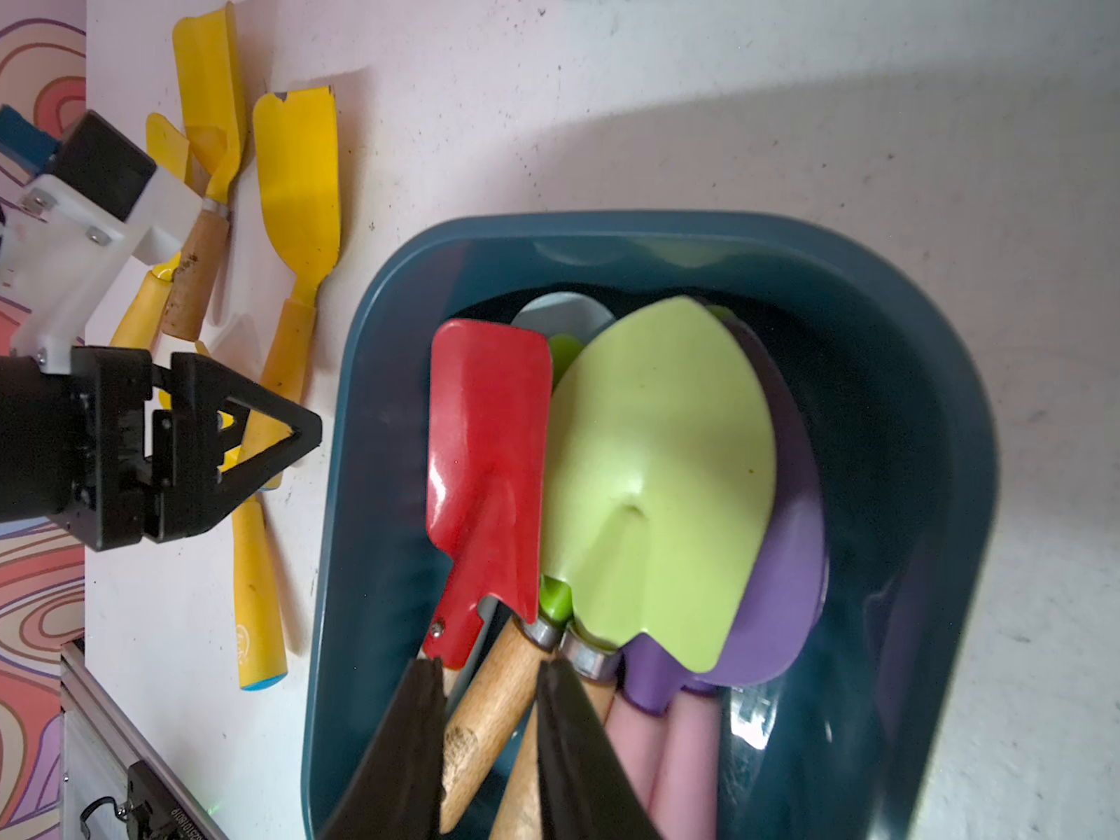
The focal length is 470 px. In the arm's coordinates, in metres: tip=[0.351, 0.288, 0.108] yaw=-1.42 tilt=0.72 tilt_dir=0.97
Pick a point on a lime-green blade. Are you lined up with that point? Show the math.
Lime-green blade: at (659, 459)
Where the gripper would land if lowered straight down: (606, 595)
Offset right in the image ≈ 0.016 m
Offset up in the image ≈ 0.041 m
Image right, in the arm's axes = (cos(yaw), sin(yaw)) = (cos(-1.42), sin(-1.42)) = (0.150, -0.989)
Image up, in the arm's axes = (-sin(yaw), cos(yaw)) = (0.989, 0.150)
Move = offset right × image right + offset up × image up = 0.016 × (0.150, -0.989) + 0.041 × (0.989, 0.150) = (0.043, -0.010) m
Goal = tip + move = (0.351, 0.288) + (0.043, -0.010) = (0.394, 0.278) m
Length of the move = √(0.043² + (-0.010)²) = 0.044 m
Lined up (within 0.02 m)? 0.044 ≥ 0.02, so no
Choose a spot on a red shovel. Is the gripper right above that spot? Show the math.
Red shovel: at (491, 360)
Where the gripper would land if lowered straight down: (606, 595)
Offset right in the image ≈ -0.038 m
Offset up in the image ≈ 0.069 m
Image right, in the arm's axes = (cos(yaw), sin(yaw)) = (cos(-1.42), sin(-1.42)) = (0.150, -0.989)
Image up, in the arm's axes = (-sin(yaw), cos(yaw)) = (0.989, 0.150)
Move = offset right × image right + offset up × image up = -0.038 × (0.150, -0.989) + 0.069 × (0.989, 0.150) = (0.063, 0.048) m
Goal = tip + move = (0.351, 0.288) + (0.063, 0.048) = (0.414, 0.336) m
Length of the move = √(0.063² + 0.048²) = 0.079 m
Lined up (within 0.02 m)? 0.079 ≥ 0.02, so no
